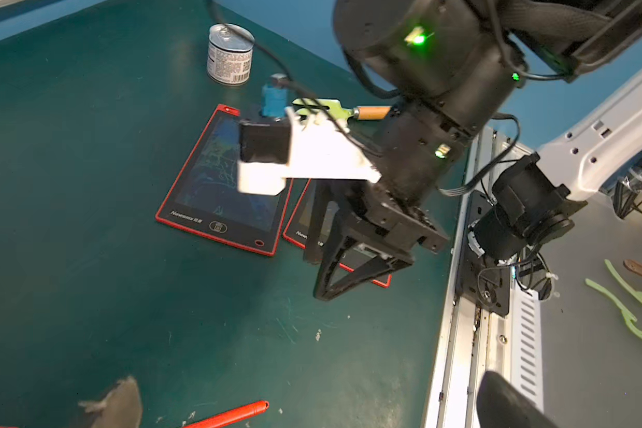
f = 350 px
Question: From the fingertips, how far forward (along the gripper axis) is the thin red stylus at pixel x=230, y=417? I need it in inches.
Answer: 4.8 in

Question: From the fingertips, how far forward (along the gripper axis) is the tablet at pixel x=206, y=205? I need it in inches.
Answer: 11.9 in

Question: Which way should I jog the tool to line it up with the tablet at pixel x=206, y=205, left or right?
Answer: left

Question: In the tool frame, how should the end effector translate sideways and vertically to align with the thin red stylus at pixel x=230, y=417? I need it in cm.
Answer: left 6.8 cm, down 21.7 cm

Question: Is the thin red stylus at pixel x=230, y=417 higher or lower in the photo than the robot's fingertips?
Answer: lower

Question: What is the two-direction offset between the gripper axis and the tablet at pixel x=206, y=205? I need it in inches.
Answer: left 4.9 in, down 5.0 in

